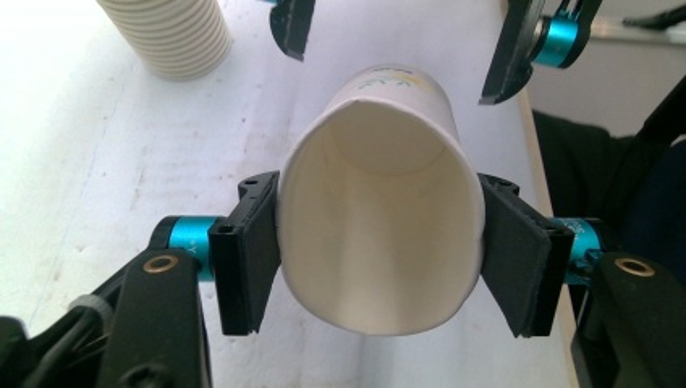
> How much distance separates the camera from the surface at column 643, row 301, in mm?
61 millimetres
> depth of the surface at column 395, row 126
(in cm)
13.7 centimetres
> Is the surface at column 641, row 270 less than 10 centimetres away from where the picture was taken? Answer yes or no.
yes
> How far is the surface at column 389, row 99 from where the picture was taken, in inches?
3.4 inches
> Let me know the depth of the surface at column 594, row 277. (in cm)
7.0 centimetres
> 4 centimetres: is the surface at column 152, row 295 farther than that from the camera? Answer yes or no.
yes
